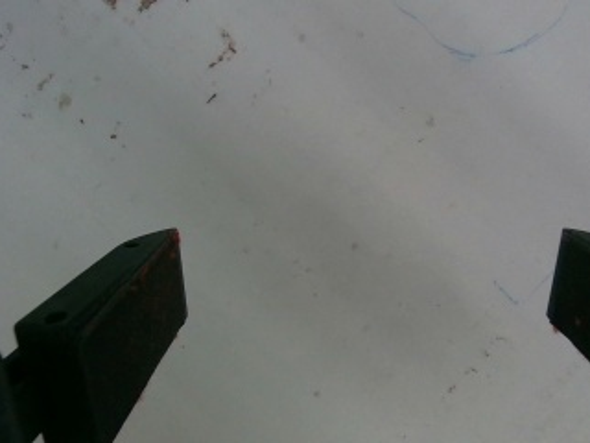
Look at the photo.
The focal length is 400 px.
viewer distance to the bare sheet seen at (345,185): 16.5 centimetres
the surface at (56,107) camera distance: 17.0 centimetres
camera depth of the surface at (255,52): 16.2 centimetres
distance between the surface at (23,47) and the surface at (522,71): 20.0 centimetres
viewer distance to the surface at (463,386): 17.2 centimetres
